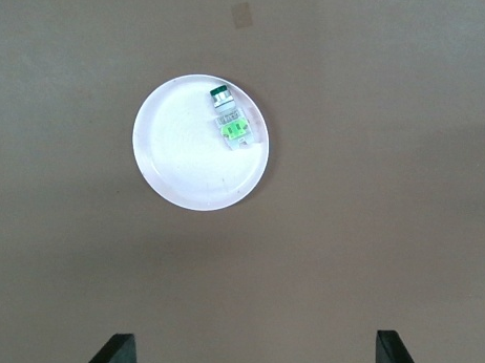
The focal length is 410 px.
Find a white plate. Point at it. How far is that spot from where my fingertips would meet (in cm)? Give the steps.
Where the fingertips would meet: pixel (259, 340), depth: about 16.4 cm
White plate: pixel (187, 162), depth: about 56.9 cm
Forward = object depth - fingertip depth = 56.9 - 16.4 = 40.5 cm
Right of the fingertips: about -12.6 cm
Down from the fingertips: about -9.7 cm
Total distance = sqrt(forward^2 + right^2 + down^2) = sqrt(40.5^2 + (-12.6)^2 + (-9.7)^2) = 43.5 cm
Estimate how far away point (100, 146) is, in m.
0.572
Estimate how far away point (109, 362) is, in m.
0.127
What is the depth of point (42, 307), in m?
0.632
